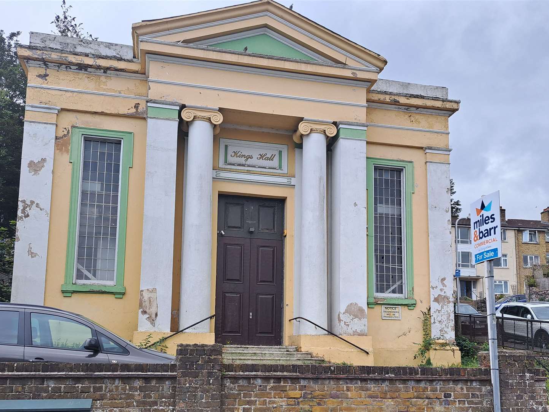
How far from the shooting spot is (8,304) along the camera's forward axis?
818 cm

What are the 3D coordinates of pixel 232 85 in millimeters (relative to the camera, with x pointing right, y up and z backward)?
(-905, 2585, -13017)

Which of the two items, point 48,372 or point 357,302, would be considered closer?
point 48,372

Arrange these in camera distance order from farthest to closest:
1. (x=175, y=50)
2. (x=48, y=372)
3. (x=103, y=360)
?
1. (x=175, y=50)
2. (x=103, y=360)
3. (x=48, y=372)

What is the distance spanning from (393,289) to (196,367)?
816 centimetres

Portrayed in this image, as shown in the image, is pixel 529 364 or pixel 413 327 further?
pixel 413 327

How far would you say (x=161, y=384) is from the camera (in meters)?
6.76

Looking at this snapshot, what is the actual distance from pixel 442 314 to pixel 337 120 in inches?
199

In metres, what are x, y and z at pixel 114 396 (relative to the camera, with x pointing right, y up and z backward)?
(-1.74, -2.08, -6.63)

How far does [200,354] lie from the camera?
6.86 meters

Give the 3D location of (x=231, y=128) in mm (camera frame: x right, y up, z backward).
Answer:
(-986, 1760, -13807)

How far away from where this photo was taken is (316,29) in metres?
13.6

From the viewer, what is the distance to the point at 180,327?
1185 centimetres

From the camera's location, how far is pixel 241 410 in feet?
22.7

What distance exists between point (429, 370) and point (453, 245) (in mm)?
46656

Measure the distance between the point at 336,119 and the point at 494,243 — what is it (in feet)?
23.6

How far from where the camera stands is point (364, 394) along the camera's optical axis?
7255 mm

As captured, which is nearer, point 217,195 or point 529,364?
point 529,364

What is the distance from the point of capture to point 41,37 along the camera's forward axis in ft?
42.9

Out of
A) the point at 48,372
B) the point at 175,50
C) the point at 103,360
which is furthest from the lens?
the point at 175,50

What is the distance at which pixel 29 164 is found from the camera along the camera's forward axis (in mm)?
12385

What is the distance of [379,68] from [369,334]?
6088 millimetres

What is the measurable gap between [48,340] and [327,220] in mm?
7331
